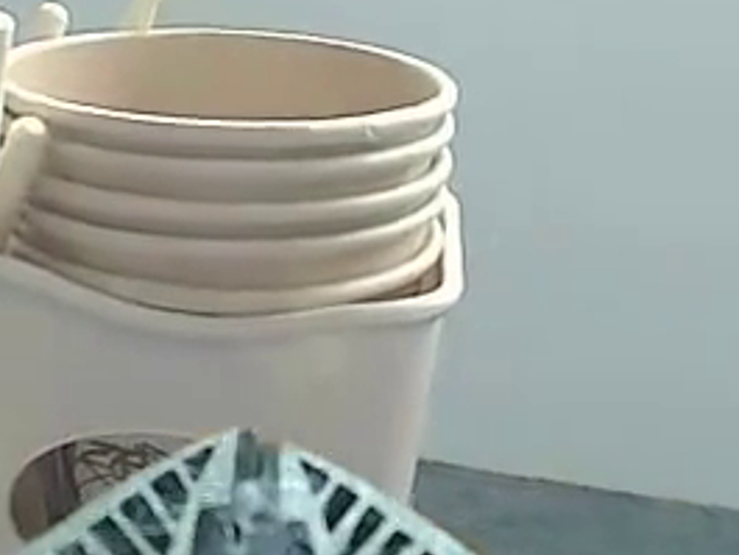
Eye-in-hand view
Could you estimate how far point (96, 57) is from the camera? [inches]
Somewhere near 8.8 inches.
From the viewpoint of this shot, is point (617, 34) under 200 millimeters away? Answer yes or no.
no
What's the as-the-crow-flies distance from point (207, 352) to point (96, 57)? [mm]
About 72 millimeters apart.
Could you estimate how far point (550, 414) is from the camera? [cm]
Somewhere near 47.8 centimeters.
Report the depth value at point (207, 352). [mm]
Somewhere near 180 millimeters.
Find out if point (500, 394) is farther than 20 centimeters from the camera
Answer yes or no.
yes
